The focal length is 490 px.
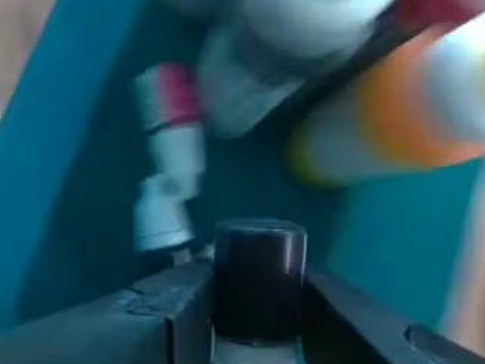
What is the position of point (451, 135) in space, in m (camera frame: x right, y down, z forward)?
(0.049, -0.011, 0.117)

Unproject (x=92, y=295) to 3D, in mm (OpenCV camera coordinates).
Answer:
(-55, 42, 173)

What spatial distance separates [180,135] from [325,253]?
74 millimetres

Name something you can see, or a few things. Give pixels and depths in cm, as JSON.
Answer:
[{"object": "small dark bottle", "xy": [258, 279], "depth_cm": 9.4}]

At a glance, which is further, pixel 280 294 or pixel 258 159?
pixel 258 159

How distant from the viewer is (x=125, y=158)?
7.17 inches

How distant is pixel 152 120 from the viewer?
0.559 feet

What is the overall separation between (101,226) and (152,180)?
0.03m

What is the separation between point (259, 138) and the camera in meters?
0.19

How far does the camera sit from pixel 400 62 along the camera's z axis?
0.13 metres

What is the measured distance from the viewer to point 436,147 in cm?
12.3

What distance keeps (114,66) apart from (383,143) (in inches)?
4.11

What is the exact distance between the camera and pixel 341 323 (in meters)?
0.08

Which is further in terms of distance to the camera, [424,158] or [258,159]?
[258,159]

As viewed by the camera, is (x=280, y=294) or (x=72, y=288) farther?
(x=72, y=288)

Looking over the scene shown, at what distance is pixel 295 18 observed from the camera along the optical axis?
0.10 metres

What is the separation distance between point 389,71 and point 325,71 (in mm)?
18

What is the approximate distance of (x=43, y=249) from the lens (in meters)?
0.17
